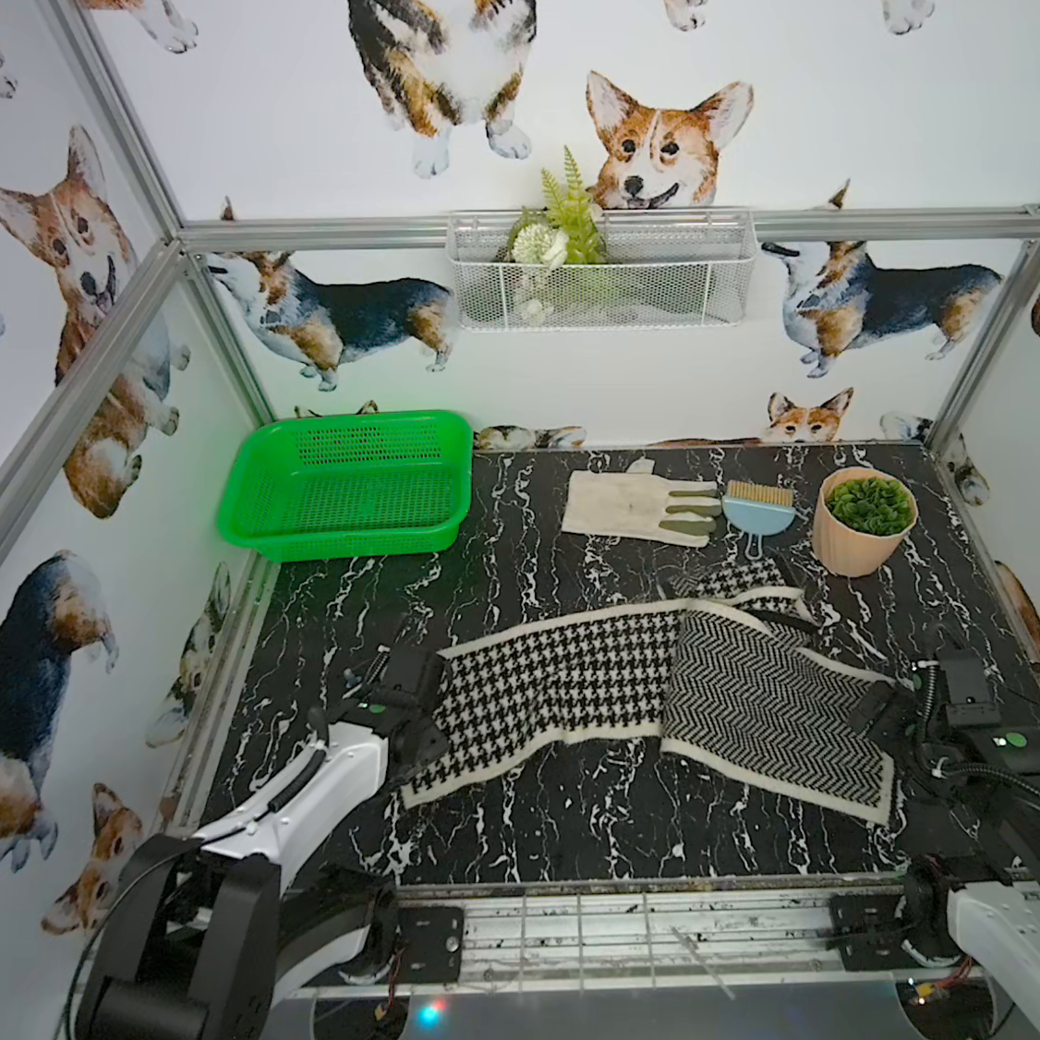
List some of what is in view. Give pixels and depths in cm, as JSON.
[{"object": "green plastic basket", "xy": [295, 487], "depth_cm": 118.5}, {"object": "artificial fern and white flowers", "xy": [562, 236], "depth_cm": 83.2}]
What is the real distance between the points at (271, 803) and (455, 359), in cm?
79.4
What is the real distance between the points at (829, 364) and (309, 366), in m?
0.865
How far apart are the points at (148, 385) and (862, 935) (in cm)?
107.4
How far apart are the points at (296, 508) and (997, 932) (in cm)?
107.9
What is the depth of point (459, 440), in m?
1.148
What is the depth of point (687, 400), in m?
1.219
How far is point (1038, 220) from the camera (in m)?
0.942
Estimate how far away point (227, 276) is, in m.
1.005
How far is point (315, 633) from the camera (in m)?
1.014
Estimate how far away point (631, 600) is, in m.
1.043
